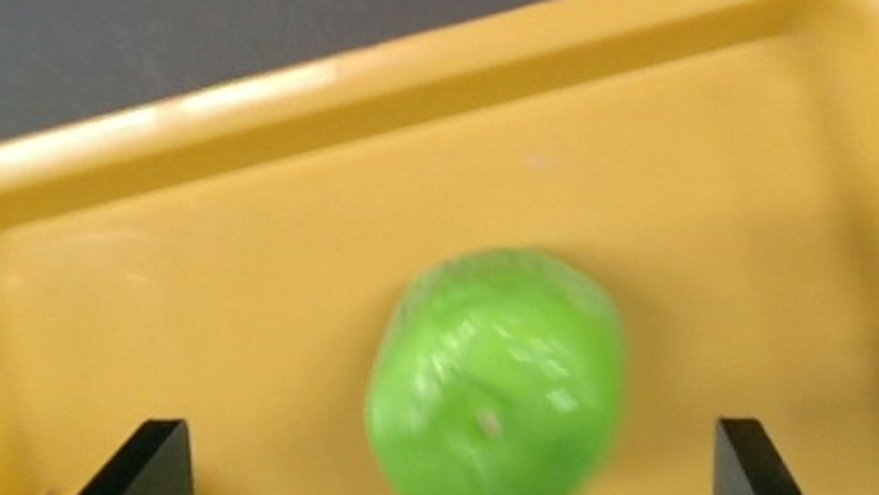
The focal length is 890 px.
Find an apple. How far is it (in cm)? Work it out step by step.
Location: (495, 387)
Opposite edges: (376, 358), (617, 418)
Size in pixels = √((617 - 376)² + (418 - 358)²) = 248 px
Real size ≈ 6.2 cm
Depth = focal length · real size / size in pixels = 890 · 6.2 / 248 = 22.2 cm
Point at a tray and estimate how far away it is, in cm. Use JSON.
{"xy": [834, 183], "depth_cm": 27.9}
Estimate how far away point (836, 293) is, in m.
0.279
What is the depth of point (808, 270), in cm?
27.9
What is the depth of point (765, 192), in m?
0.280
